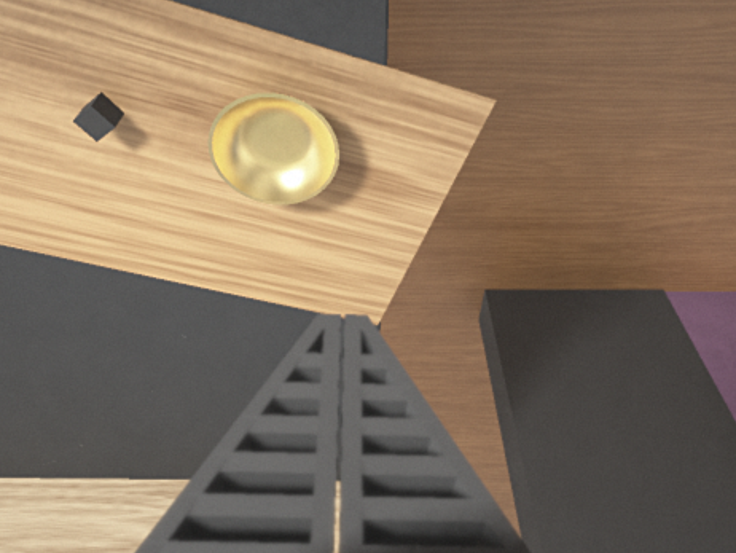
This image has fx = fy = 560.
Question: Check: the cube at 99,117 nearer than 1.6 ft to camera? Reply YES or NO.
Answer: YES

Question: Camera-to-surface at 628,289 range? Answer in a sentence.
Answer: The distance between the lens and the surface at 628,289 is 5.8 ft.

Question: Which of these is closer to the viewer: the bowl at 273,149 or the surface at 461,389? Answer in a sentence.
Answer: Between the bowl at 273,149 and the surface at 461,389, the one closer to the camera is the bowl at 273,149.

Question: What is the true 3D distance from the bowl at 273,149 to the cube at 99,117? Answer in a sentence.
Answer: The 3D distance between the bowl at 273,149 and the cube at 99,117 comes to 0.4 ft.

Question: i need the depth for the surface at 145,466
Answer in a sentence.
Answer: The z-distance from the camera to the surface at 145,466 is 2.6 ft.

